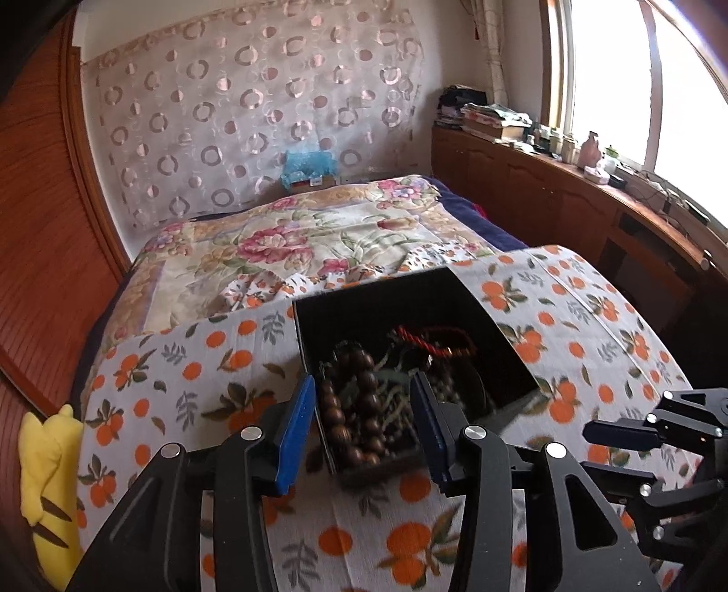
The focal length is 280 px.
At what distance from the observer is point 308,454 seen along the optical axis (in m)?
0.172

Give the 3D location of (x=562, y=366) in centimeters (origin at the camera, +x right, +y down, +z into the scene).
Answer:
(18.4, 5.2, 20.8)

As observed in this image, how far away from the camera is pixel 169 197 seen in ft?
4.855

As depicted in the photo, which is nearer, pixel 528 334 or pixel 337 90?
pixel 528 334

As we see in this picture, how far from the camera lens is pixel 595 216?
0.874m

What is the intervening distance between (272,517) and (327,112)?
2029mm

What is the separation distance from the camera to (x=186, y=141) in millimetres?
1291

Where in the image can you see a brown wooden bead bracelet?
(360,410)

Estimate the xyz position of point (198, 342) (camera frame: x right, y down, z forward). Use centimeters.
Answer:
(-16.5, 3.2, 24.5)

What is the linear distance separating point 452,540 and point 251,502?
0.148 metres

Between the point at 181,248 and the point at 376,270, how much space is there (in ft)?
2.669

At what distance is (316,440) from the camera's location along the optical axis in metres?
0.180

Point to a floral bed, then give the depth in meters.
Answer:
(319, 237), 0.958 meters

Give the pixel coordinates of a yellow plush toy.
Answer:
(46, 478)

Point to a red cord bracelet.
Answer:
[432,339]

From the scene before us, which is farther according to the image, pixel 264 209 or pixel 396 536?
pixel 264 209

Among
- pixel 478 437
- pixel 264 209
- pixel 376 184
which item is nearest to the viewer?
pixel 478 437

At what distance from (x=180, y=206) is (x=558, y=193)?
7.531 feet

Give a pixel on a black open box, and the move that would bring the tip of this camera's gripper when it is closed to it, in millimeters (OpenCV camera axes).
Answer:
(501, 337), offset (91, -17, 39)

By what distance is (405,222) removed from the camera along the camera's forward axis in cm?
100.6

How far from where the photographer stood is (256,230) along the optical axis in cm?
104.0

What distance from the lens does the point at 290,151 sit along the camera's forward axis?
5.397ft
